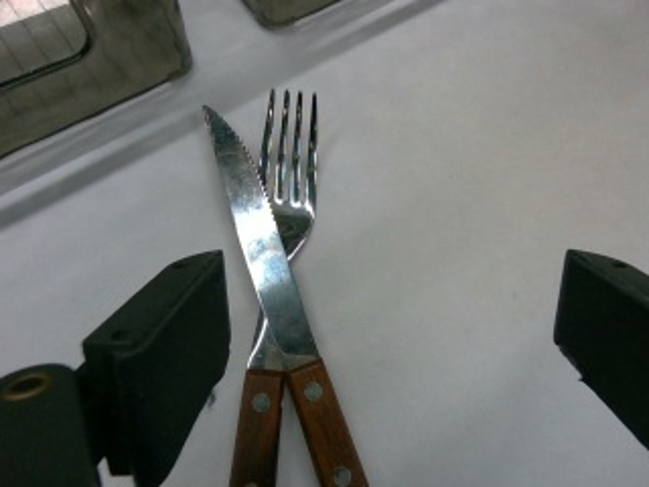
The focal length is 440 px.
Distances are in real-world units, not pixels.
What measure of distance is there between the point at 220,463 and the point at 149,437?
87 millimetres

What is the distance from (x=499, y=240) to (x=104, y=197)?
0.515 ft

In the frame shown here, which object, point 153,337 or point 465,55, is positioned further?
point 465,55

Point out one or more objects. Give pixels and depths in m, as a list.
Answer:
- knife [264, 252]: 0.163 m
- fork [291, 173]: 0.181 m
- bench [495, 153]: 0.192 m

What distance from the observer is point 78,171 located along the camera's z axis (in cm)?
17.5

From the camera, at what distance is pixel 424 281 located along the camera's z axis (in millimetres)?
170

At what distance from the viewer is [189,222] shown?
0.171m

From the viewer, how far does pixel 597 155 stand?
0.196m

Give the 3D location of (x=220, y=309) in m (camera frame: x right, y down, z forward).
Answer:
(-0.022, 0.014, 0.094)

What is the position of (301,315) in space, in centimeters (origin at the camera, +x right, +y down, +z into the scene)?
(-0.8, 2.5, 15.6)

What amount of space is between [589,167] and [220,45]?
17.7 centimetres

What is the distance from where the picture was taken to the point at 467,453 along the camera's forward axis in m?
0.151

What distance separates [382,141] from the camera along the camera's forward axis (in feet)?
0.621

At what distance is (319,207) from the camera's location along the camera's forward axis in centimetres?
17.7

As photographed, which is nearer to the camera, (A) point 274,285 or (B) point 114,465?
(B) point 114,465

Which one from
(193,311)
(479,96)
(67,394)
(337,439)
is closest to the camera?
(67,394)

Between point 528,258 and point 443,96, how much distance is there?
83mm

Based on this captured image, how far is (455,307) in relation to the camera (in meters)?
0.168
